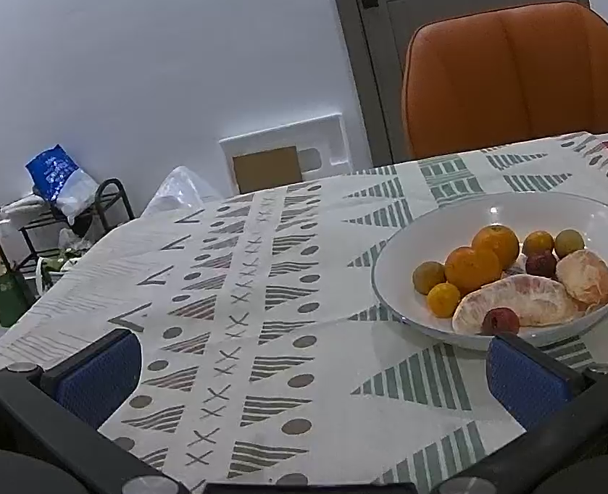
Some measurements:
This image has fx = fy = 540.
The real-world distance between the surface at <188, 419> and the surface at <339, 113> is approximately 65 inches.
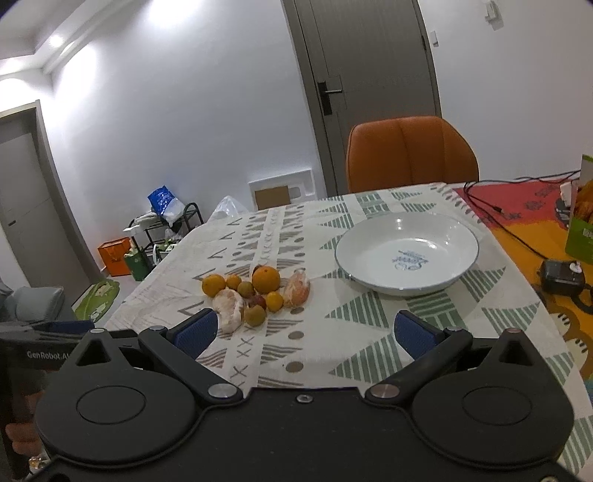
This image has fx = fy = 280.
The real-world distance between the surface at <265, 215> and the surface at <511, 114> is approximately 42 inches.
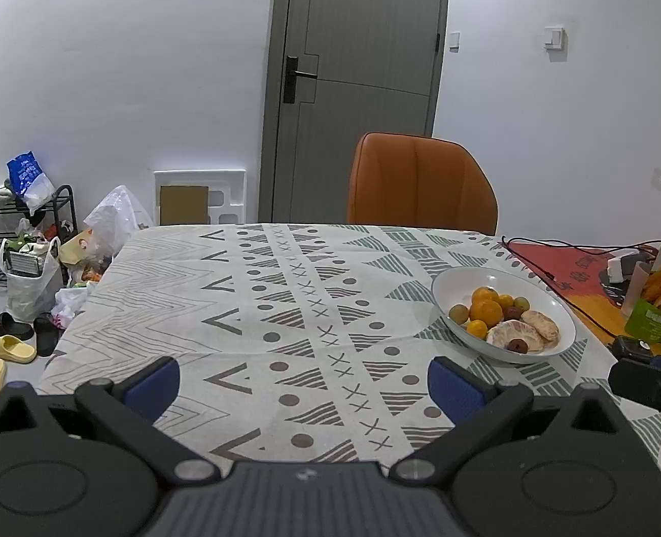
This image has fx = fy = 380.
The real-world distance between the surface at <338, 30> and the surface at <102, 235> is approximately 58 inches.
